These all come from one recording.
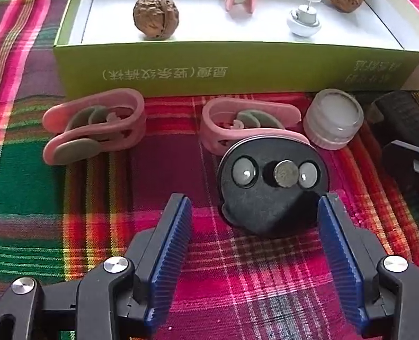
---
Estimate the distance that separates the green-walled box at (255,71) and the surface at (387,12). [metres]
0.165m.
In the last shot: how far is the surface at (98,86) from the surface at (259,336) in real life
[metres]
0.128m.
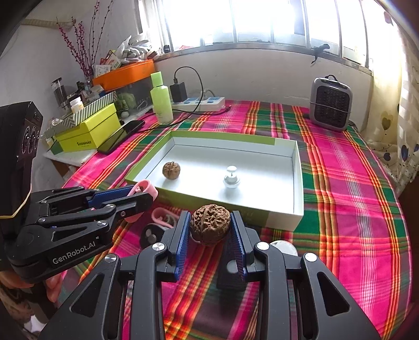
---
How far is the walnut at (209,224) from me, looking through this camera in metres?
0.100m.
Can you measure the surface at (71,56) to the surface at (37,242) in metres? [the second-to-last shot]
0.080m.
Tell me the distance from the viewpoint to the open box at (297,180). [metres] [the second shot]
0.197m.
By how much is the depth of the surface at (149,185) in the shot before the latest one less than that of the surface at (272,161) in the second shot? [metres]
0.118m.
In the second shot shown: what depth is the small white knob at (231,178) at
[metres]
0.215m.
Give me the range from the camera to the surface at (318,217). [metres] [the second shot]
0.168m.
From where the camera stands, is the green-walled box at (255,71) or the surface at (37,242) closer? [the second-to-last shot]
The surface at (37,242).
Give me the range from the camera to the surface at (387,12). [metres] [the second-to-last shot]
0.221m.
